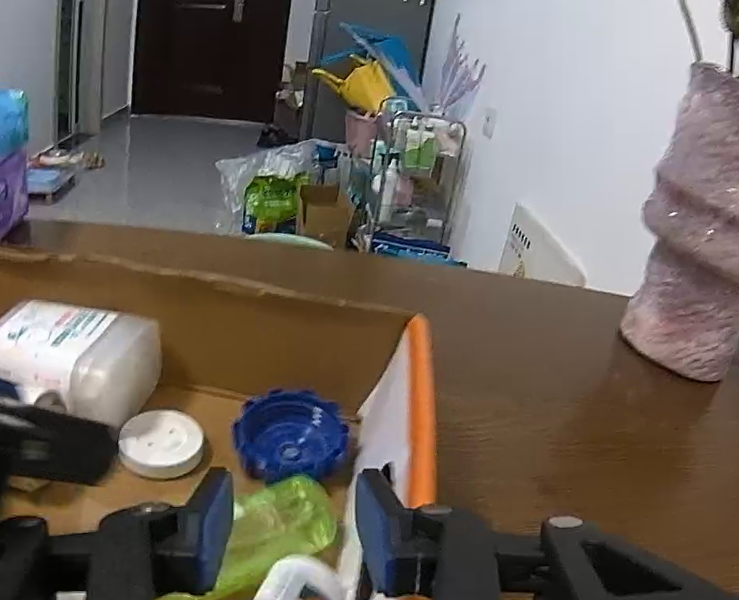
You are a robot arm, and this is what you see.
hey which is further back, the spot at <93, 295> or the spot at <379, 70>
The spot at <379, 70>.
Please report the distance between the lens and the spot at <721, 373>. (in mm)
444 mm.
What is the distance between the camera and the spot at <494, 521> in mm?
271 mm.
